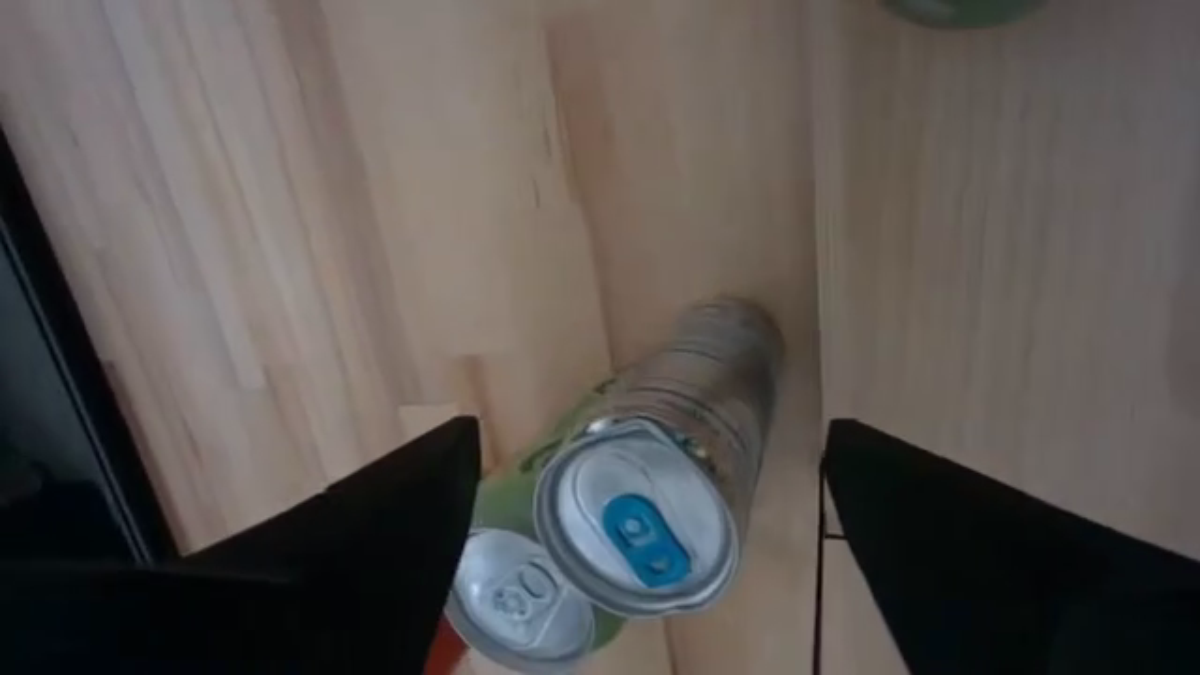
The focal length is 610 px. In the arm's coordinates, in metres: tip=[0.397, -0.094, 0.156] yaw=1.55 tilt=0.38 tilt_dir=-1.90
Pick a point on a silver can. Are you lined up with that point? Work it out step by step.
Silver can: pixel (660, 490)
Where the gripper would land: (766, 305)
Offset right in the picture ≈ -0.008 m
Offset up in the picture ≈ -0.024 m
Picture right, in the arm's axes = (cos(yaw), sin(yaw)) = (cos(1.55), sin(1.55)) = (0.021, 1.000)
Picture up, in the arm's axes = (-sin(yaw), cos(yaw)) = (-1.000, 0.021)
Move = offset right × picture right + offset up × picture up = -0.008 × (0.021, 1.000) + (-0.024) × (-1.000, 0.021) = (0.024, -0.009) m
Goal = tip + move = (0.397, -0.094) + (0.024, -0.009) = (0.421, -0.103) m
Length of the move = √(0.024² + (-0.009)²) = 0.026 m
Lined up (within 0.02 m)? 0.026 ≥ 0.02, so no
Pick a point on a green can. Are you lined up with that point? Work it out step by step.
Green can: pixel (503, 580)
Where the gripper would land: (766, 305)
Offset right in the picture ≈ -0.062 m
Offset up in the picture ≈ -0.070 m
Picture right, in the arm's axes = (cos(yaw), sin(yaw)) = (cos(1.55), sin(1.55)) = (0.021, 1.000)
Picture up, in the arm's axes = (-sin(yaw), cos(yaw)) = (-1.000, 0.021)
Move = offset right × picture right + offset up × picture up = -0.062 × (0.021, 1.000) + (-0.070) × (-1.000, 0.021) = (0.069, -0.063) m
Goal = tip + move = (0.397, -0.094) + (0.069, -0.063) = (0.466, -0.157) m
Length of the move = √(0.069² + (-0.063)²) = 0.093 m
Lined up (within 0.02 m)? 0.093 ≥ 0.02, so no
